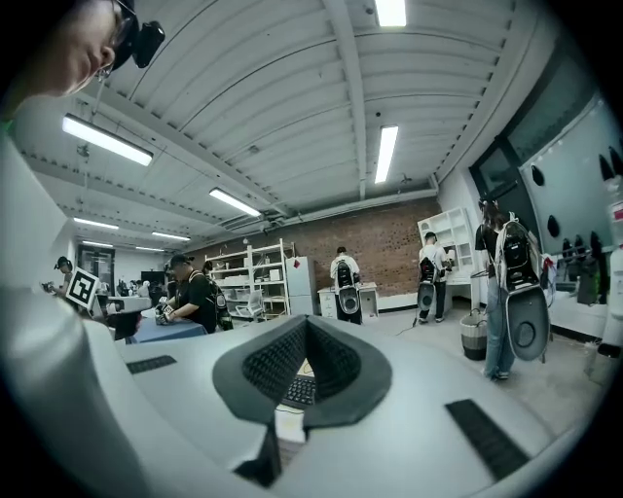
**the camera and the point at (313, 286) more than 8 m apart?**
No

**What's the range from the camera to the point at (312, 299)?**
3.16 m

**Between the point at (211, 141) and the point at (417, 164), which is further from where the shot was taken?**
The point at (417, 164)

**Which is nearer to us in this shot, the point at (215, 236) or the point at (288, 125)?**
The point at (288, 125)

